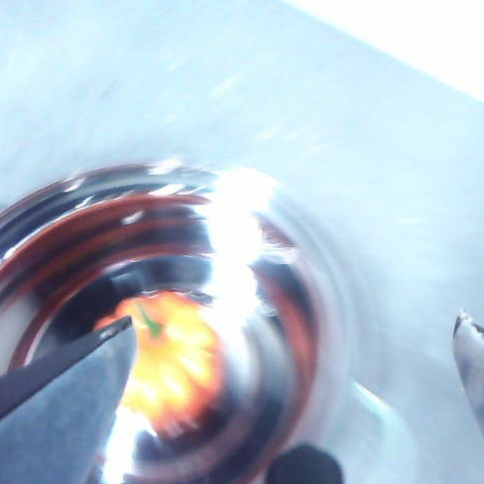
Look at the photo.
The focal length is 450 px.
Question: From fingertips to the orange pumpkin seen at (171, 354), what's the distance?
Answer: ~6.3 inches

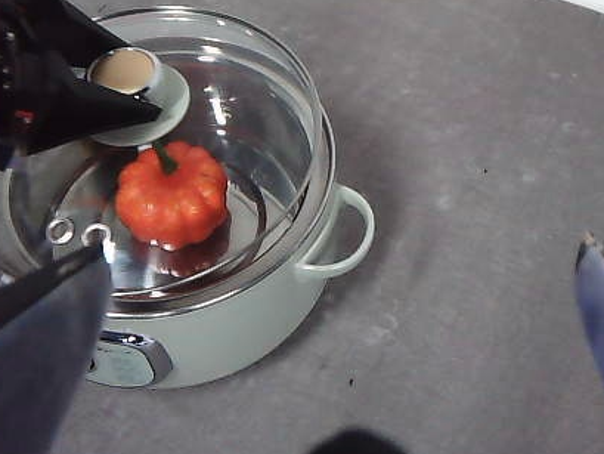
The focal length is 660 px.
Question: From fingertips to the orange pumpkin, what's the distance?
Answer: ~14.3 inches

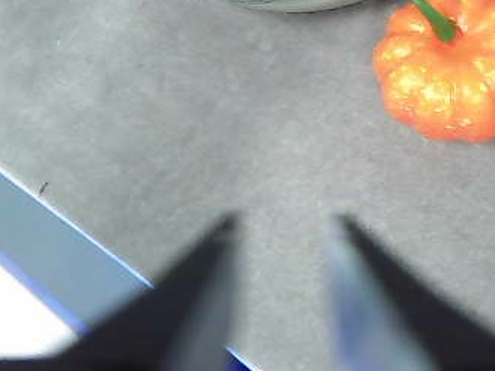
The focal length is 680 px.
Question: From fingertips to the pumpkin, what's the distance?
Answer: ~8.5 inches

